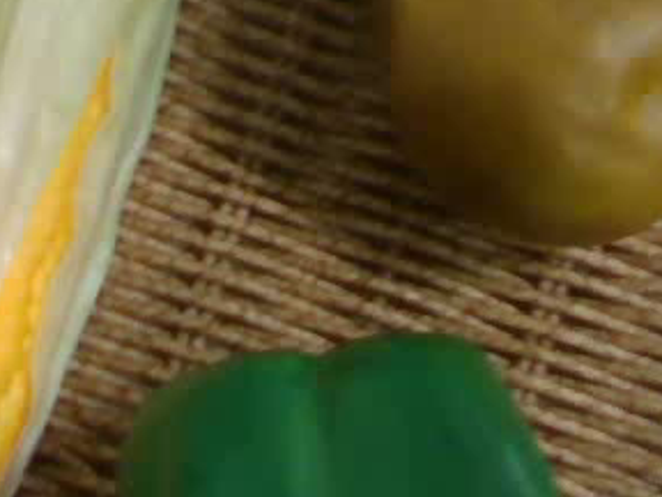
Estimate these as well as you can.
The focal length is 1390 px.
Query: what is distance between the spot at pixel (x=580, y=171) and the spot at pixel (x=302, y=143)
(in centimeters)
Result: 5.7 centimeters
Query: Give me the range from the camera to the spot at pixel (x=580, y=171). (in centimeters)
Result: Somewhere near 22.4 centimeters.
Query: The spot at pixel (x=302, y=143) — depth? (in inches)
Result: Maybe 10.2 inches.
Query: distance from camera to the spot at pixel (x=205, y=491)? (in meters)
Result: It's 0.188 meters away.
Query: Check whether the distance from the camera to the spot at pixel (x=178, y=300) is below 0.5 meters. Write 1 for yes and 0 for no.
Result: 1
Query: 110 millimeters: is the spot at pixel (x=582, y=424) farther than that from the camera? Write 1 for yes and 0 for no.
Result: 1
